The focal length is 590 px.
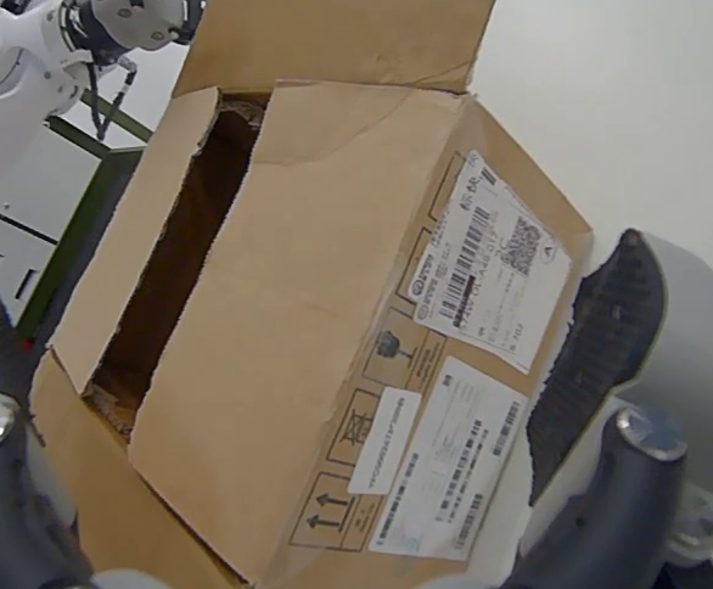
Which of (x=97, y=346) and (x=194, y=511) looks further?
(x=97, y=346)

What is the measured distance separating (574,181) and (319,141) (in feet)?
0.614

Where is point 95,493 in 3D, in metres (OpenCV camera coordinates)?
(-0.157, 0.118, 0.340)

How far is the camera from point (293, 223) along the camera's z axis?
0.960ft

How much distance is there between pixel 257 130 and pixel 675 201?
28.6 centimetres

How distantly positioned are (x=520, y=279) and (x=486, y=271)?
32 mm

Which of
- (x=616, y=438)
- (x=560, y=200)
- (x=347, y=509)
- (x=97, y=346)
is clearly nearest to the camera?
(x=616, y=438)

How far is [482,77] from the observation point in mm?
474

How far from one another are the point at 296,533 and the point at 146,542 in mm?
98

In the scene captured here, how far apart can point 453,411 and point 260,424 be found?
97 millimetres

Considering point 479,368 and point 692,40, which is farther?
point 692,40

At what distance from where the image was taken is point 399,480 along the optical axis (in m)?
0.286

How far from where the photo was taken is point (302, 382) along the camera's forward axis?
25.9 cm

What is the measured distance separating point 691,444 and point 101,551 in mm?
324

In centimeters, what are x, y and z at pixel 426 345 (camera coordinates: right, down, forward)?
(2.9, 2.3, 27.5)

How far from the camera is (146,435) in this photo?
1.027ft

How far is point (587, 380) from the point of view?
0.095m

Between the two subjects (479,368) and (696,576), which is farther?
(479,368)

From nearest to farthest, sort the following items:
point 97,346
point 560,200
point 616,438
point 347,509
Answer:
point 616,438 → point 347,509 → point 560,200 → point 97,346

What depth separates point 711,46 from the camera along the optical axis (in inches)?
14.03

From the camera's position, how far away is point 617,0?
0.412m

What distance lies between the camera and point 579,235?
13.80 inches

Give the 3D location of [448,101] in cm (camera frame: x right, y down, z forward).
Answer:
(3.9, -8.7, 25.9)
